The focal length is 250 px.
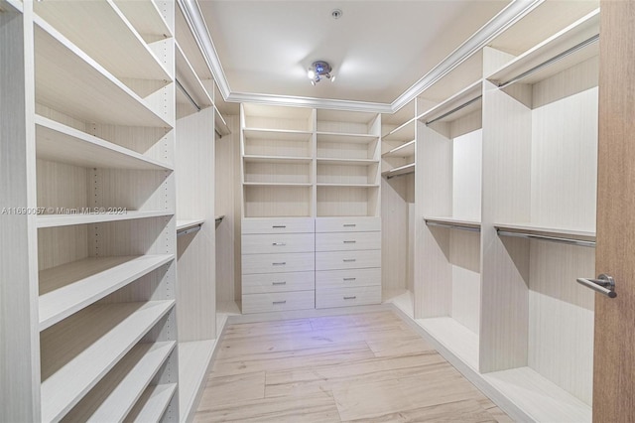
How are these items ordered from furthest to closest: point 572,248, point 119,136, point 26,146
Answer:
point 572,248
point 119,136
point 26,146

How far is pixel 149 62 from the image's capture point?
1.08 meters

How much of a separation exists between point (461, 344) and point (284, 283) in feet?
5.39

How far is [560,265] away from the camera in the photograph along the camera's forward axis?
1513mm

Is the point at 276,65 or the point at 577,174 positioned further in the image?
the point at 276,65

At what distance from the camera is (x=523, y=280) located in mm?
1684

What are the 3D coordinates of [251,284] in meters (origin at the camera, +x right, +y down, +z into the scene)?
(-0.67, 0.74, 2.52)

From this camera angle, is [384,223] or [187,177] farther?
[384,223]

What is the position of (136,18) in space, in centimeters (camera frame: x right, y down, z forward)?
(-82, -87, 112)

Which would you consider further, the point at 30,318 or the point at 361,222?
the point at 361,222

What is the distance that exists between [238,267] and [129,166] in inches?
79.1

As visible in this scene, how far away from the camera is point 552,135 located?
5.01 feet

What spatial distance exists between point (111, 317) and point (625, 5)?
6.97 ft

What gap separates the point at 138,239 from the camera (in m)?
1.23

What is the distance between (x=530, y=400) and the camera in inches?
55.9

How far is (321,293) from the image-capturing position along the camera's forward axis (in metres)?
2.63

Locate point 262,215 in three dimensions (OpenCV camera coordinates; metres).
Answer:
(-0.65, 0.05, 2.91)

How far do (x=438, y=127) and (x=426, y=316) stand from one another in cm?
184

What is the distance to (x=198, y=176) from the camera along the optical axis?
2.03 m

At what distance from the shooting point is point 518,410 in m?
1.38

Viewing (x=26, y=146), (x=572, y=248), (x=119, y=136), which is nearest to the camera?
(x=26, y=146)

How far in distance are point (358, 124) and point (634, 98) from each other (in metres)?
2.56

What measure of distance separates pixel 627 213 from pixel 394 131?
2.29 m
